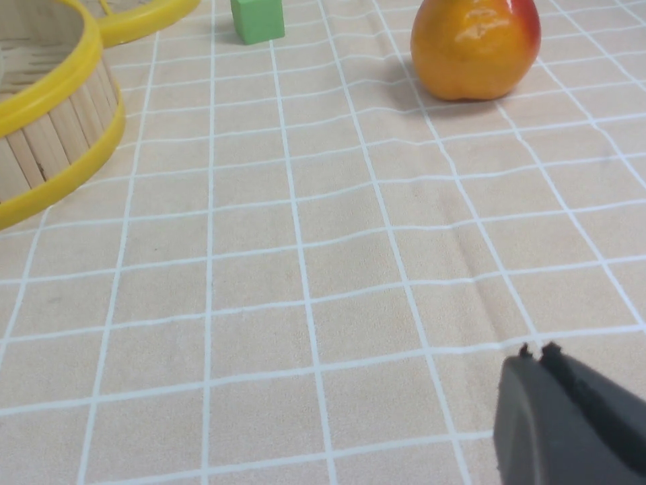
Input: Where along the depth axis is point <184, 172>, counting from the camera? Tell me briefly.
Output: The depth is 0.381 m.
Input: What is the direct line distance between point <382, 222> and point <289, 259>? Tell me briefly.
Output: Close to 0.056 m.
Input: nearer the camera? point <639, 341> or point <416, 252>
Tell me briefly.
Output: Looks like point <639, 341>.
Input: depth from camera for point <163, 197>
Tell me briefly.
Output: I'd estimate 0.363 m.
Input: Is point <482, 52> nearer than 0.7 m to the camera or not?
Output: yes
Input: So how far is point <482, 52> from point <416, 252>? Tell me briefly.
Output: Roughly 0.143 m in a straight line.
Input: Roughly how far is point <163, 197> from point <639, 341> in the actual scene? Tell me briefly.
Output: I get 0.259 m.
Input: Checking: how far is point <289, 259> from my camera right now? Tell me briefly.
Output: I'd estimate 0.317 m.
